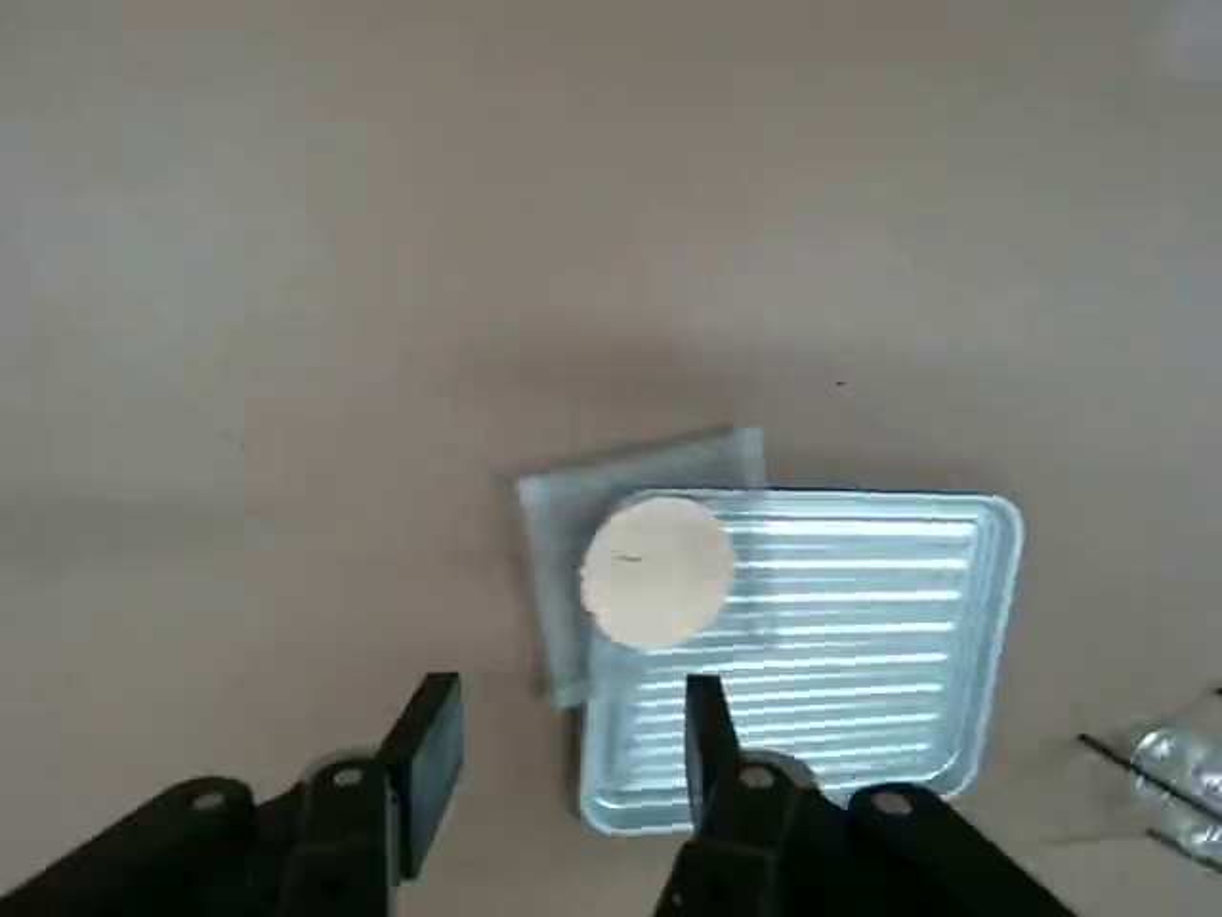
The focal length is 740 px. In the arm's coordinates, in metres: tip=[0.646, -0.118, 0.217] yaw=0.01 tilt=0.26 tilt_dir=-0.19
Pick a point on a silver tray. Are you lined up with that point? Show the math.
Silver tray: at (820, 650)
Where the gripper would land: (490, 495)
Offset right in the image ~ 0.186 m
Offset up in the image ~ -0.104 m
Image right, in the arm's axes = (cos(yaw), sin(yaw)) = (cos(0.01), sin(0.01)) = (1.000, 0.010)
Image up, in the arm's axes = (-sin(yaw), cos(yaw)) = (-0.010, 1.000)
Move = offset right * image right + offset up * image up = 0.186 * (1.000, 0.010) + (-0.104) * (-0.010, 1.000) = (0.187, -0.102) m
New position = tip + move = (0.646, -0.118) + (0.187, -0.102) = (0.833, -0.220) m
Distance to move = sqrt(0.187**2 + (-0.102)**2) = 0.213 m
Lined up (within 0.02 m)? 0.213 >= 0.02, so no
